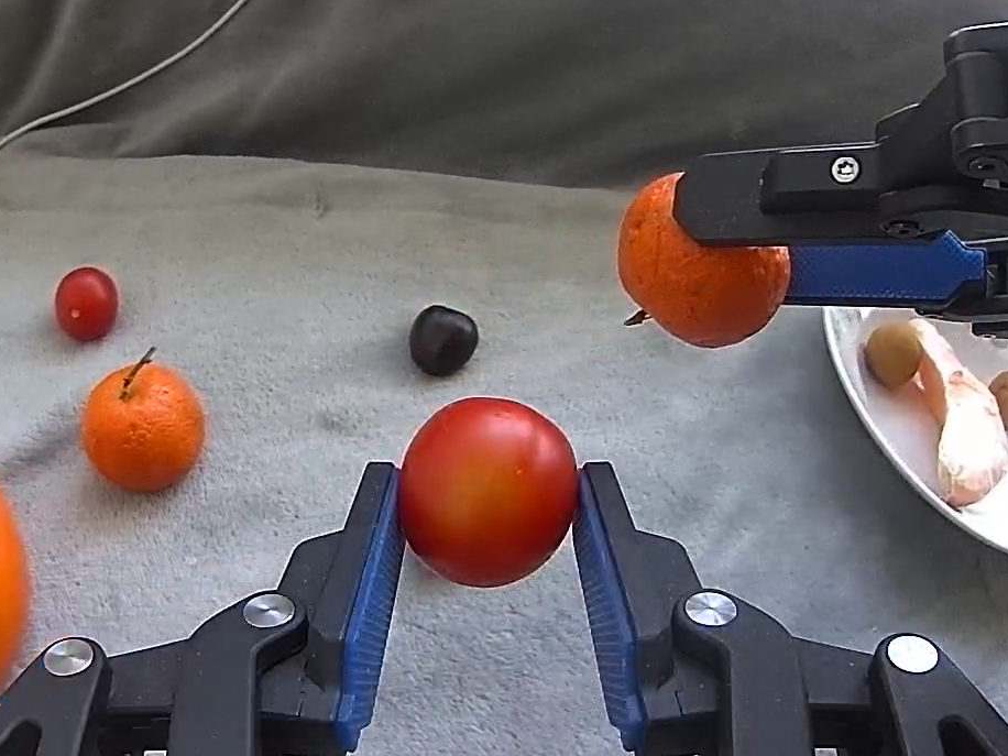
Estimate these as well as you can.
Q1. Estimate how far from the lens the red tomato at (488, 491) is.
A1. 10.6 cm

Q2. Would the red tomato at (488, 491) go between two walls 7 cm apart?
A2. Yes

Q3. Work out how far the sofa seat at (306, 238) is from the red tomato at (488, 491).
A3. 19.0 cm

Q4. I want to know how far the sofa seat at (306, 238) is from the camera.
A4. 27.1 cm

